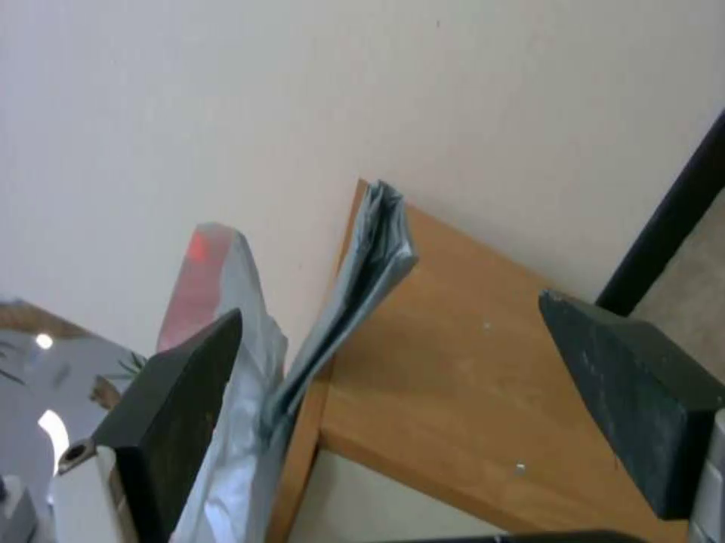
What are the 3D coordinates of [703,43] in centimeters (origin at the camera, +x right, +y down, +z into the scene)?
(42.3, -21.5, 45.3)

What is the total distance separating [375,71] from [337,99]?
59mm

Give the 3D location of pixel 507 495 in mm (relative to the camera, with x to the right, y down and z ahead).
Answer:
(98, 113, 246)

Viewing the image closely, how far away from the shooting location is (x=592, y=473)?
0.293m

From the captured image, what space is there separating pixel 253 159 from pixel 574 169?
46.0 centimetres

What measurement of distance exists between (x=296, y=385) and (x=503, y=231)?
0.416 m

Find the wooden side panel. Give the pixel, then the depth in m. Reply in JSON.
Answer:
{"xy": [453, 354], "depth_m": 0.324}

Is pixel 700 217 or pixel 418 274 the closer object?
pixel 418 274

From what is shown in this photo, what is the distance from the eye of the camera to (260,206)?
22.18 inches

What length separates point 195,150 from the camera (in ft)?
1.768

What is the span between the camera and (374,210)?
0.221m

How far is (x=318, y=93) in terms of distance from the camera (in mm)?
499

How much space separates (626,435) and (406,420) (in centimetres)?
17.6

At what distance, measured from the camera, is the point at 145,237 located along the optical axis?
0.596 m

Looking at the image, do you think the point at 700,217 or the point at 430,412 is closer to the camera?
the point at 430,412

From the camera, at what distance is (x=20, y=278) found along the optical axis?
2.121 feet

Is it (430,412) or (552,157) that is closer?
(430,412)

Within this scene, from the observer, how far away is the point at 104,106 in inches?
20.63
